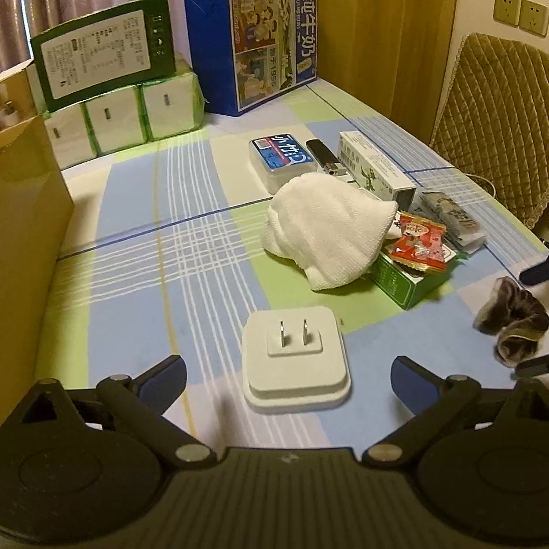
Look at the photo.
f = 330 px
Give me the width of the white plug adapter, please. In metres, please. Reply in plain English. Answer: The white plug adapter has a width of 0.064 m.
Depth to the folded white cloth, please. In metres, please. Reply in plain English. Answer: The estimated depth of the folded white cloth from the camera is 0.235 m.
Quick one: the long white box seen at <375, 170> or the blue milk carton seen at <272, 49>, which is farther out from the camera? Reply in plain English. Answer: Between the blue milk carton seen at <272, 49> and the long white box seen at <375, 170>, the object deeper in the scene is the blue milk carton.
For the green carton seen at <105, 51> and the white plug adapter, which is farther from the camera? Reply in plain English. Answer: Between the white plug adapter and the green carton seen at <105, 51>, the one that lies farther from the camera is the green carton.
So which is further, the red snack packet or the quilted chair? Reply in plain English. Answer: Between the red snack packet and the quilted chair, the object deeper in the scene is the quilted chair.
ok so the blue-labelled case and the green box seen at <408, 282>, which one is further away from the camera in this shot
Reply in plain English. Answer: Of the pair the blue-labelled case and the green box seen at <408, 282>, the one farther out is the blue-labelled case.
